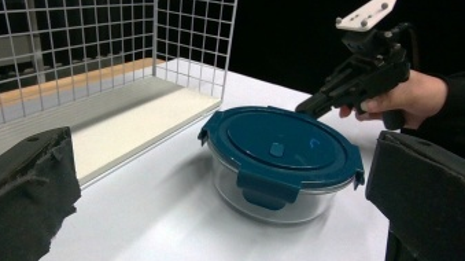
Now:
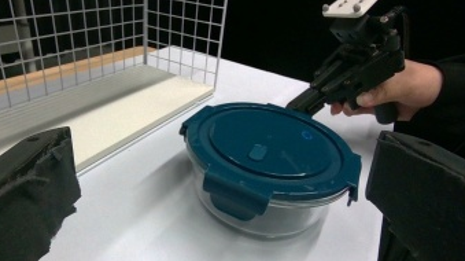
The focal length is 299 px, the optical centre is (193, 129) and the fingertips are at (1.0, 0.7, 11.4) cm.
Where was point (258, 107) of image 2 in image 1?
[270, 111]
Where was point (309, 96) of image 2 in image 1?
[317, 100]
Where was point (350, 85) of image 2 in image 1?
[355, 92]
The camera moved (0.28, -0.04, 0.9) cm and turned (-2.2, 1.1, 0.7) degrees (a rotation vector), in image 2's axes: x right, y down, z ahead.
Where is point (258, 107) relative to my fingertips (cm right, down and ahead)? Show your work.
In image 1: (270, 111)
Lens distortion: small
Corrected for the turn = (270, 111) rotated by (2.2, -1.1, -0.7) degrees = (264, 99)
Parallax in y = 99 − 107 = -8 px, too small to triangulate
Depth by eye ≈ 31.8 cm
Right of the camera = (x − centre x) × depth ÷ focal length = (258 − 193) × 31.8 ÷ 299 = 6.9 cm
Down from the camera = (y − centre y) × depth ÷ focal length = (107 − 129) × 31.8 ÷ 299 = -2.3 cm
Offset = (right, down, depth) − fingertips = (6.9, -2.3, 31.8) − (1.0, 0.7, 11.4) = (5.9, -3.0, 20.4) cm
Between the fingers? no
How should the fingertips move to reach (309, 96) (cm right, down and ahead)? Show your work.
In image 1: (317, 100)
Lens distortion: small
Corrected for the turn = (317, 100) rotated by (2.2, -1.1, -0.7) degrees = (310, 87)
Parallax in y = 87 − 96 = -9 px, too small to triangulate
Depth by eye ≈ 33.3 cm
Right of the camera = (x − centre x) × depth ÷ focal length = (309 − 193) × 33.3 ÷ 299 = 12.9 cm
Down from the camera = (y − centre y) × depth ÷ focal length = (96 − 129) × 33.3 ÷ 299 = -3.7 cm
Offset = (right, down, depth) − fingertips = (12.9, -3.7, 33.3) − (1.0, 0.7, 11.4) = (11.9, -4.4, 21.9) cm
Between the fingers? no
